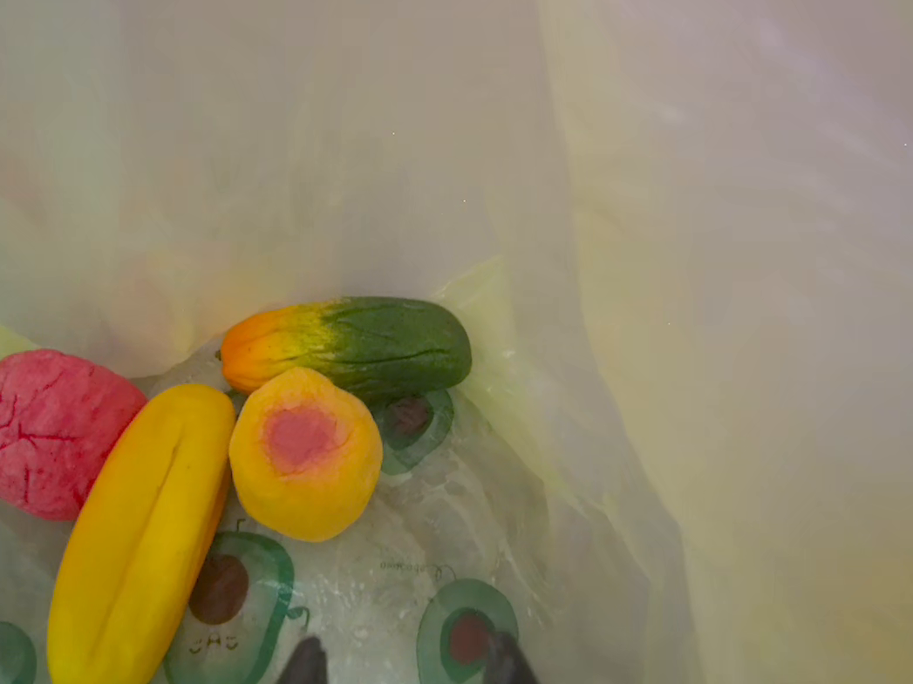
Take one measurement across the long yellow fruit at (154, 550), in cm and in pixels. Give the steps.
Actual size ≈ 5.0 cm
Edge pixels: (76, 520), (199, 567)
Size in the image = sqrt((199 - 76)^2 + (567 - 520)^2) = 132 px
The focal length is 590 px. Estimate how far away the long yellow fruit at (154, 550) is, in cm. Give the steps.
Depth = focal length * actual size / size in the image = 590 * 5.0 / 132 = 22.3 cm
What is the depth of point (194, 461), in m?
0.248
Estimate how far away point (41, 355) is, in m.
0.255
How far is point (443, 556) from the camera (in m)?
0.270
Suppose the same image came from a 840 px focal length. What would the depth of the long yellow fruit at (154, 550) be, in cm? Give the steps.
Depth = focal length * actual size / size in the image = 840 * 5.0 / 132 = 31.8 cm
